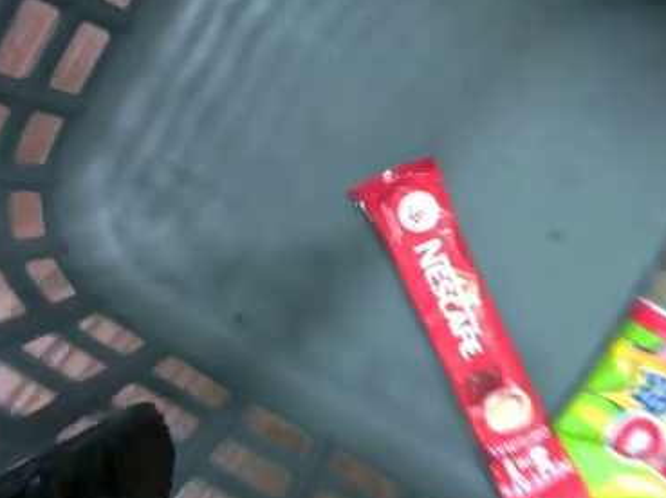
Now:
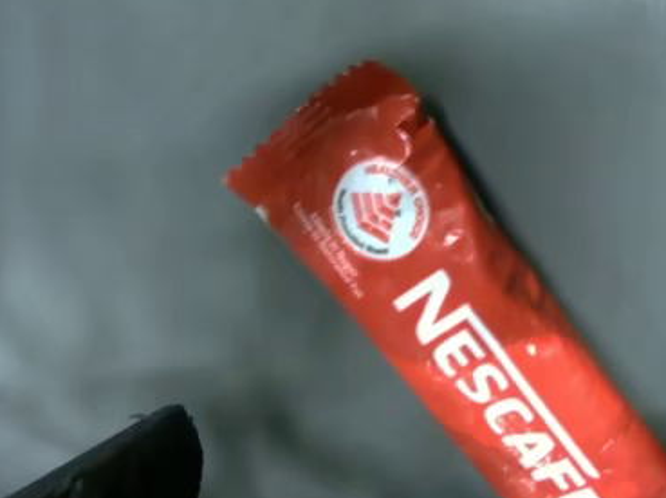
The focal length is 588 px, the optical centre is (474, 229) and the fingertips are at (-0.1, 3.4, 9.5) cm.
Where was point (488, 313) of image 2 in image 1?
[451, 261]
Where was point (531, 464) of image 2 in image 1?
[454, 326]
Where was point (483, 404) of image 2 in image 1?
[440, 297]
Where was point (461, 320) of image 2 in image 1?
[440, 260]
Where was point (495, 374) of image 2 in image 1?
[448, 285]
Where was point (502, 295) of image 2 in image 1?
[457, 255]
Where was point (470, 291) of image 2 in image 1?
[446, 251]
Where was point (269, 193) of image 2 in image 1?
[374, 197]
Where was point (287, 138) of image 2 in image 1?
[386, 180]
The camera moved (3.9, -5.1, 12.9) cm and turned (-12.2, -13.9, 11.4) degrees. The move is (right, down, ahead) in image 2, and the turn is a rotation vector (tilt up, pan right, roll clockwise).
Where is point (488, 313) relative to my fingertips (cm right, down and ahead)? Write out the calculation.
In image 1: (451, 261)
Lens distortion: small
With the camera's turn undone = (451, 261) rotated by (12.2, 13.9, -11.4) degrees = (590, 124)
Parallax in y = 124 - 313 = -189 px
Pixels from centre = 124 - 229 = -105 px
Depth = (focal length × move down - pixels from centre × move ahead) / parallax = (588 × (-5.1) - (-105) × 12.9) / (-189) = (-2998.8 - (-1354.5)) / (-189) = -1644.3 / (-189) = 8.7 cm
Right of the camera = (x - centre x) × depth / focal length = (488 - 474) × 8.7 / 588 = 0.2 cm
Down from the camera = (y - centre y) × depth / focal length = (313 - 229) × 8.7 / 588 = 1.2 cm
Offset = (right, down, depth) - fingertips = (0.2, 1.2, 8.7) - (-0.1, 3.4, 9.5) = (0.3, -2.2, -0.8) cm
Between the fingers? no
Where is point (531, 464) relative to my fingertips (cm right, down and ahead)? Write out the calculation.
In image 1: (454, 326)
Lens distortion: small
With the camera's turn undone = (454, 326) rotated by (12.2, 13.9, -11.4) degrees = (605, 189)
Parallax in y = 189 - 464 = -275 px
Pixels from centre = 189 - 229 = -40 px
Depth = (focal length × move down - pixels from centre × move ahead) / parallax = (588 × (-5.1) - (-40) × 12.9) / (-275) = (-2998.8 - (-516)) / (-275) = -2482.8 / (-275) = 9.0 cm
Right of the camera = (x - centre x) × depth / focal length = (531 - 474) × 9.0 / 588 = 0.9 cm
Down from the camera = (y - centre y) × depth / focal length = (464 - 229) × 9.0 / 588 = 3.6 cm
Offset = (right, down, depth) - fingertips = (0.9, 3.6, 9.0) - (-0.1, 3.4, 9.5) = (1.0, 0.2, -0.5) cm
Between the fingers? yes
